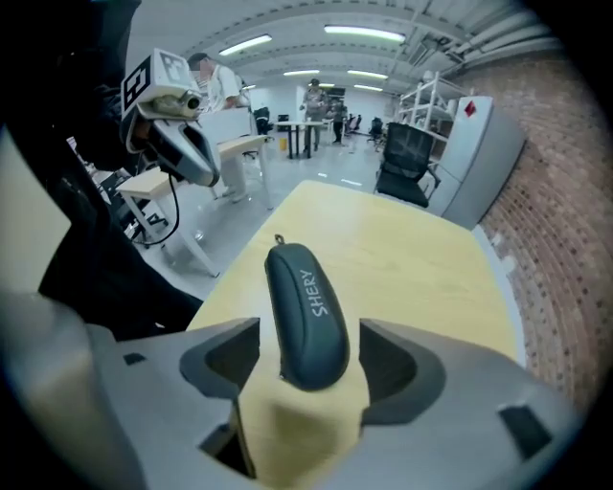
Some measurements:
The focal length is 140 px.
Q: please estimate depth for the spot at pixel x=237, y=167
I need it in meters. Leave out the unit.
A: 1.46
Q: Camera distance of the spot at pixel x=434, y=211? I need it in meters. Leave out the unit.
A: 1.36
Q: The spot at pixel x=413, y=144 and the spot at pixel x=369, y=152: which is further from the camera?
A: spot at pixel x=369, y=152
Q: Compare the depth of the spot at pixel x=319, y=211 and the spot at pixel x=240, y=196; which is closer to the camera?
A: spot at pixel x=319, y=211
